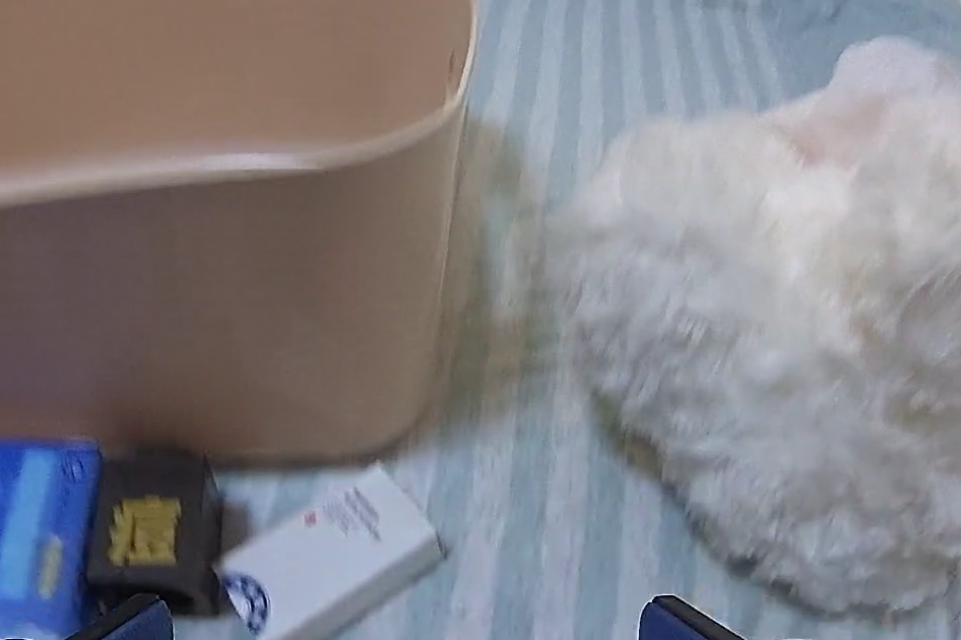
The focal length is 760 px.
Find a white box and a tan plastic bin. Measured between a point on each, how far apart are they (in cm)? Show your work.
White box: at (335, 564), depth ≈ 21.4 cm
Tan plastic bin: at (95, 316), depth ≈ 17.8 cm
Gap across the image ≈ 8.8 cm
Depth gap = 21.4 - 17.8 = 3.6 cm
Total distance = √(gap across the image² + depth gap²) = √(8.8² + 3.6²) = 9.5 cm
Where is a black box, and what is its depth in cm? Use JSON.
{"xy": [156, 533], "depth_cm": 20.1}
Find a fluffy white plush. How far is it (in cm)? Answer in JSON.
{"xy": [827, 346], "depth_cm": 16.9}
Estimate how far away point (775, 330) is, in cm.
17.8
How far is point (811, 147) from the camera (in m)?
0.22
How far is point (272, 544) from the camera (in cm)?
21.5
